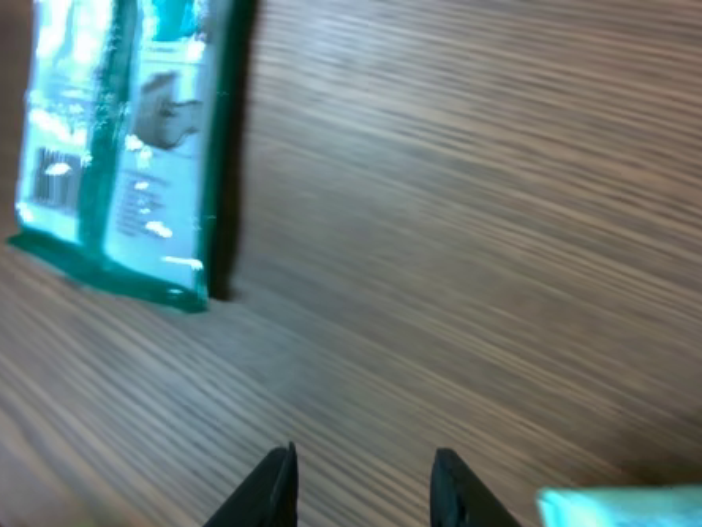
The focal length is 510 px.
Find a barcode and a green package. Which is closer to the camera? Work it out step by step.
Barcode: at (60, 166), depth: about 26.5 cm
Green package: at (135, 57), depth: about 24.1 cm
Compare the depths: 24.1 < 26.5
Answer: green package
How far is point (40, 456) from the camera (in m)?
0.330
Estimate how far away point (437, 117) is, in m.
0.191
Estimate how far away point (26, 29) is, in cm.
29.0
